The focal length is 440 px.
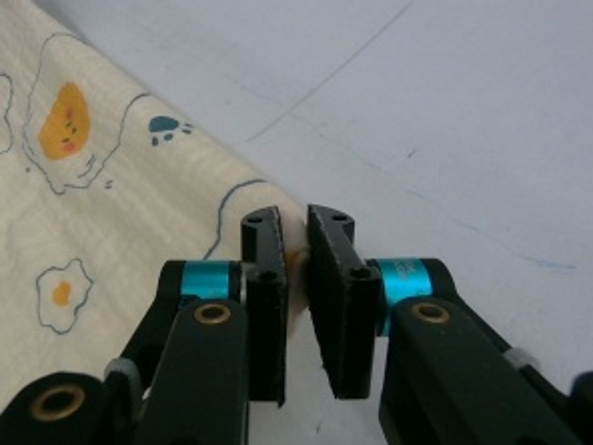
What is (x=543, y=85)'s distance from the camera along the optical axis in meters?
0.17

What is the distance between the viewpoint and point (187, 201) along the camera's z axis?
0.505 feet

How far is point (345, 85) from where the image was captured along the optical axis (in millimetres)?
189

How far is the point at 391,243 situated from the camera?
148 millimetres

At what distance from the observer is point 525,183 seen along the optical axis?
14.9 centimetres

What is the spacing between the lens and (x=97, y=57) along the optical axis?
0.21 m

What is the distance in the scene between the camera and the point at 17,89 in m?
0.23

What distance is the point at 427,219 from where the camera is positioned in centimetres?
15.0

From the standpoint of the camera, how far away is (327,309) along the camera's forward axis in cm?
8.7

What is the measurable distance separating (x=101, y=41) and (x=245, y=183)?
0.604 feet

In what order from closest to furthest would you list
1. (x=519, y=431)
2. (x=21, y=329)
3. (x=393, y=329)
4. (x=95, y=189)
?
1. (x=519, y=431)
2. (x=393, y=329)
3. (x=21, y=329)
4. (x=95, y=189)

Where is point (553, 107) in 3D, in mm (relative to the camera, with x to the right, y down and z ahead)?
(89, -40, 162)

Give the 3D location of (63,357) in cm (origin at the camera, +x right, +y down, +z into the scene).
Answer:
(-8.3, 4.8, 14.6)

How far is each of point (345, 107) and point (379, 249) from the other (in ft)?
0.22

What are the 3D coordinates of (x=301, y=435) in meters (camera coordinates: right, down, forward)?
(0.001, 0.060, 0.123)

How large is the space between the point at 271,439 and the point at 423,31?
0.569 feet

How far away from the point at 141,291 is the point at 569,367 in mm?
132

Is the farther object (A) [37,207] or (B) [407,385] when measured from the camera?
(A) [37,207]

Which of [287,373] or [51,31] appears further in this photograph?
[51,31]

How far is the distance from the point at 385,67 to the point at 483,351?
15.2cm

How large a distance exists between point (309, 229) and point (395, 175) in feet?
0.21

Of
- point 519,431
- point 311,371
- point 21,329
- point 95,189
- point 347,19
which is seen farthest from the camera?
point 347,19

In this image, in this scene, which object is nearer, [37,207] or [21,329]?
[21,329]
